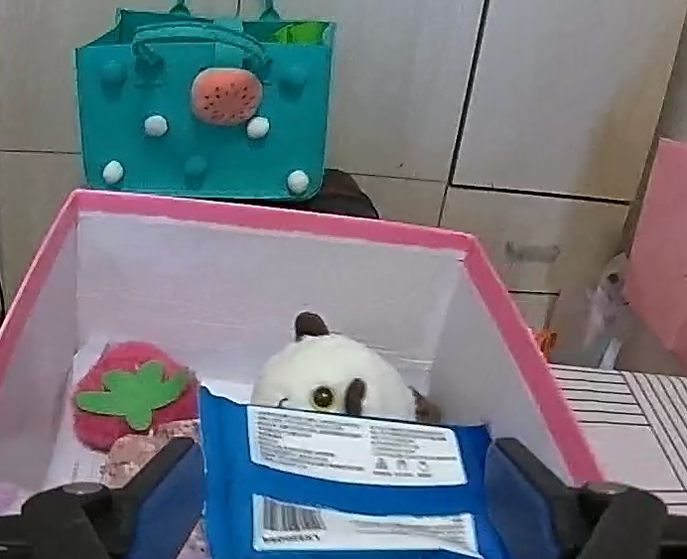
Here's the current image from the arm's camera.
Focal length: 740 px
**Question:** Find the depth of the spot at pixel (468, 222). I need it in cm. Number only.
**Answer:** 119.8

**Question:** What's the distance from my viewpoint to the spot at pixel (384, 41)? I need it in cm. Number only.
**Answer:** 102.5

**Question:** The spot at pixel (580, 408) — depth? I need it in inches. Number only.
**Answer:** 17.7

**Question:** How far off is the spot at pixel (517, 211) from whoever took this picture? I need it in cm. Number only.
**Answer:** 120.1

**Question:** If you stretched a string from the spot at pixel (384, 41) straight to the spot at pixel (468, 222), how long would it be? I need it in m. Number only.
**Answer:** 0.335

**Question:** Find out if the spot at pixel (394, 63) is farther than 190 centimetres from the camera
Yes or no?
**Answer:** No

